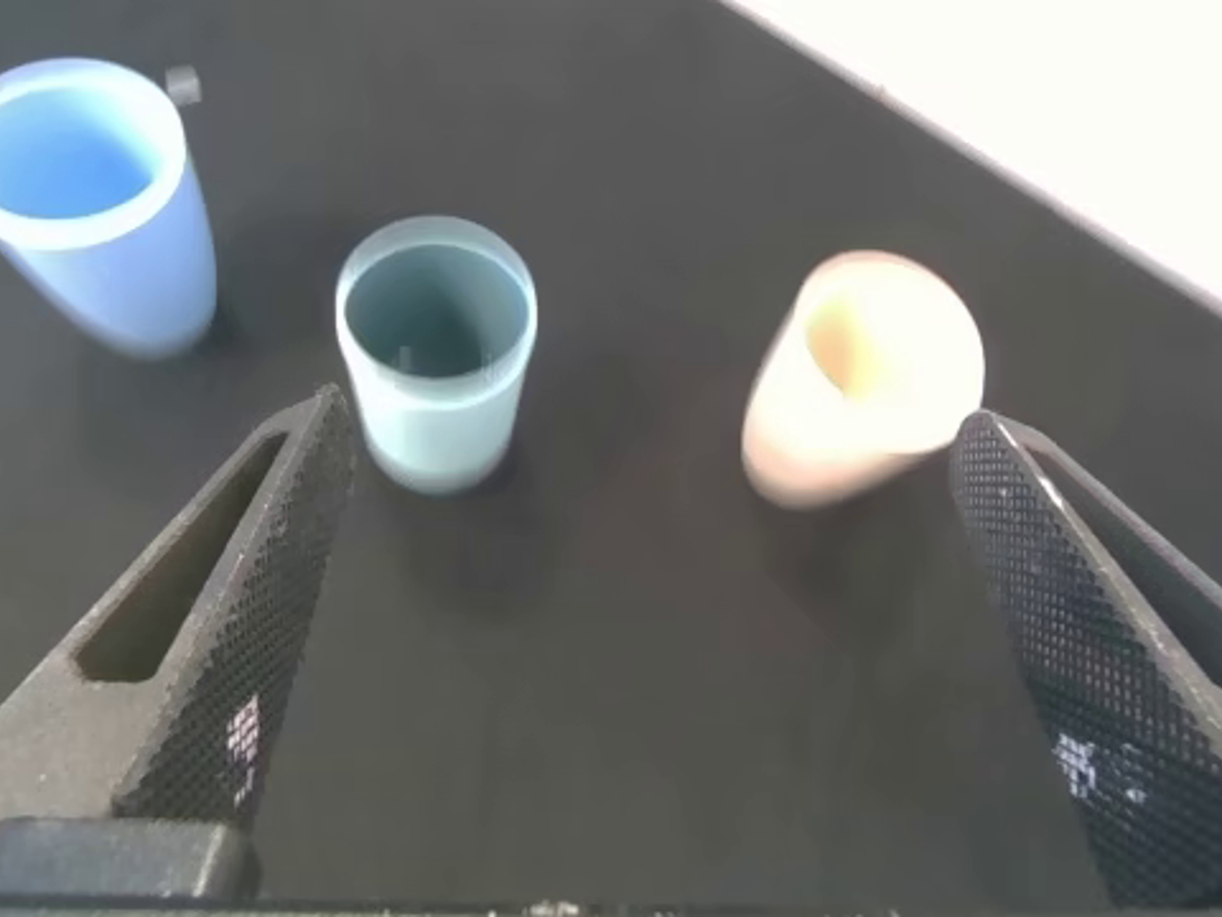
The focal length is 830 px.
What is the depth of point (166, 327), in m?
0.361
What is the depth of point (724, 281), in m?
0.448
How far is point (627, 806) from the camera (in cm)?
33.9
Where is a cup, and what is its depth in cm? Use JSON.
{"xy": [75, 189], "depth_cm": 34.4}
